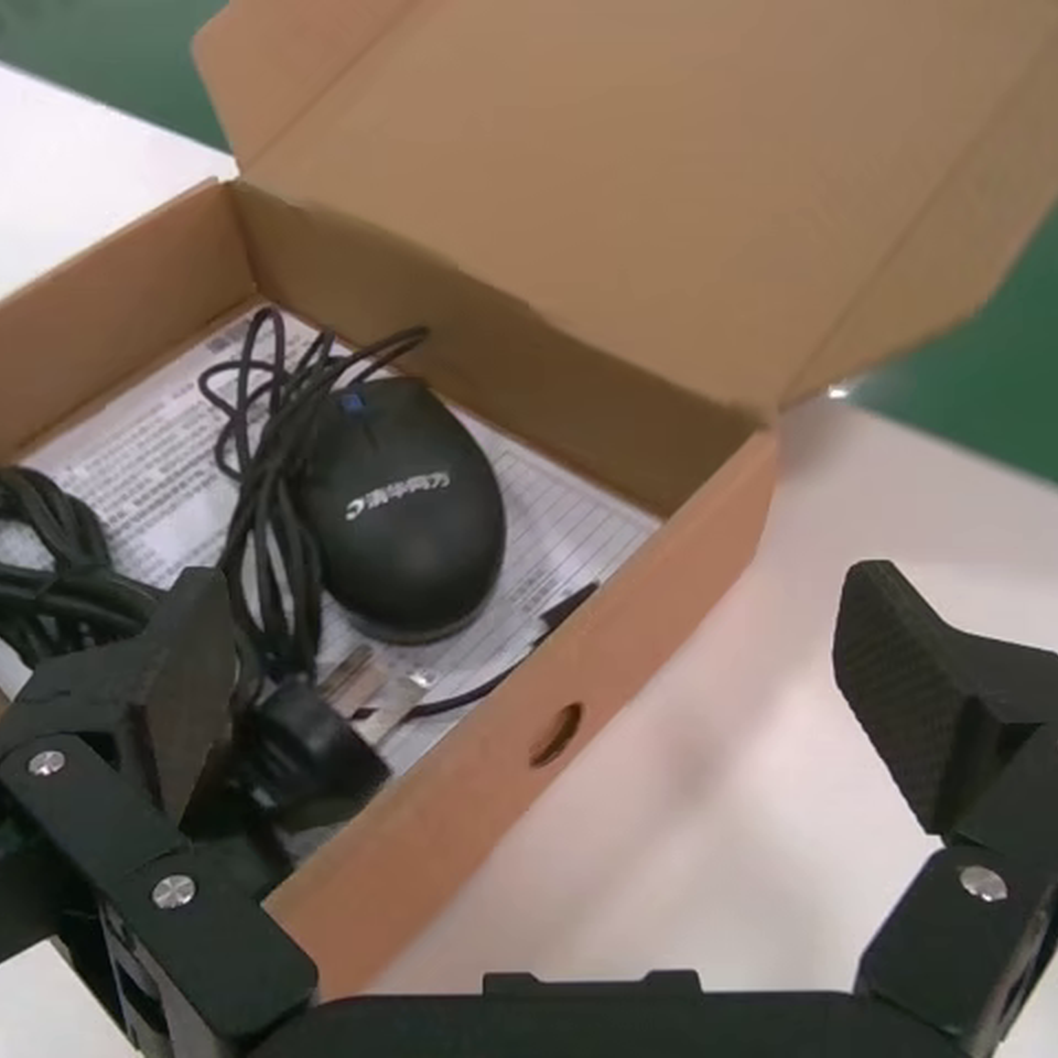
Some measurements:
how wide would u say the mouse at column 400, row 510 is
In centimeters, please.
About 5.8 cm, judging by the image.
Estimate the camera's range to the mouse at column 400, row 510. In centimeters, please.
Around 27.7 cm.
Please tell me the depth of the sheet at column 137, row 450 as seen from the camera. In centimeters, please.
Maybe 35.3 cm.
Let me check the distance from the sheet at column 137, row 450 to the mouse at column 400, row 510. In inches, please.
roughly 5.1 in
